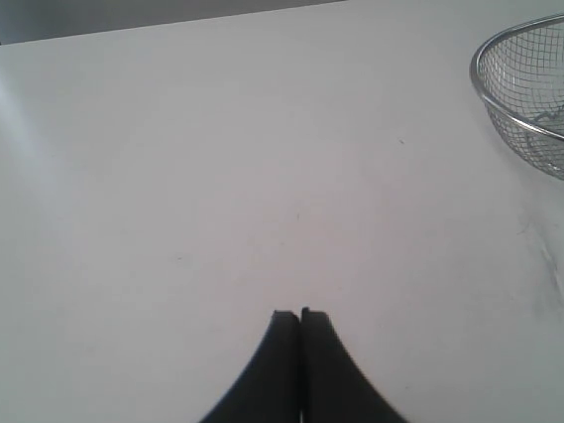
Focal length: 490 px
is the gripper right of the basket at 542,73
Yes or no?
No.
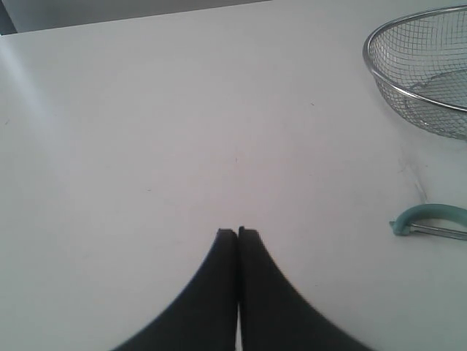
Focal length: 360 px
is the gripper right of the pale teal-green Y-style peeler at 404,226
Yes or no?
No.
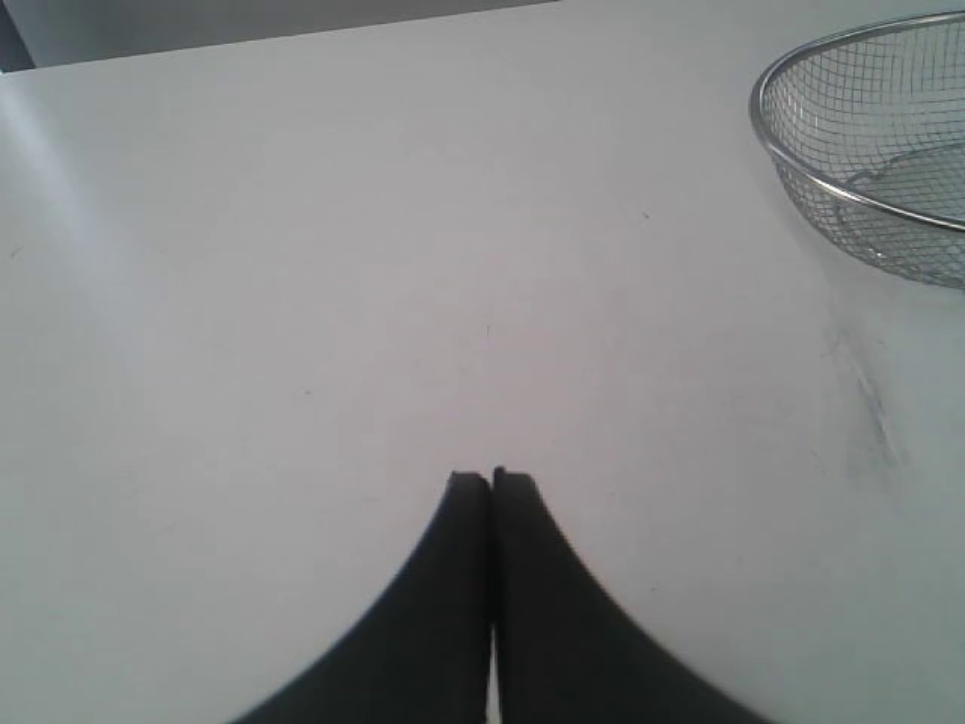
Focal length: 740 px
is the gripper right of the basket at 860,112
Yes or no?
No.
